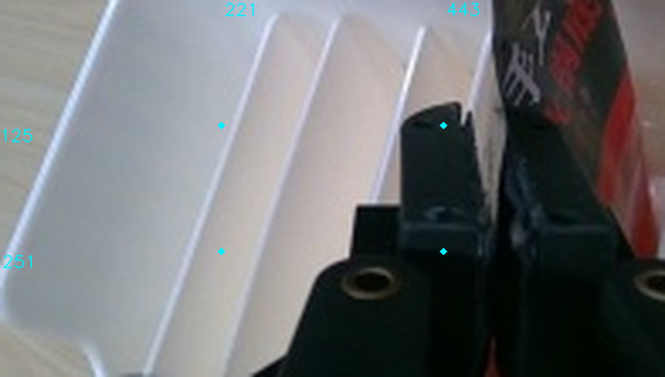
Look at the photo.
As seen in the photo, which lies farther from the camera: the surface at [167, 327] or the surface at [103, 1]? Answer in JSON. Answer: {"estimate": "surface at [103, 1]"}
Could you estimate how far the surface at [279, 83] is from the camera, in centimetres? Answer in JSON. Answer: {"estimate_cm": 23.8}
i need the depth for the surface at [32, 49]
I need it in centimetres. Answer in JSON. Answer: {"estimate_cm": 39.4}
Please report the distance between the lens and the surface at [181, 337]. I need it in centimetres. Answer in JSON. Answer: {"estimate_cm": 22.3}
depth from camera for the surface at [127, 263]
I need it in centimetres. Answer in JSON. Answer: {"estimate_cm": 24.4}
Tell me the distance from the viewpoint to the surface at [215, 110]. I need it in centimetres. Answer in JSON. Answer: {"estimate_cm": 25.8}
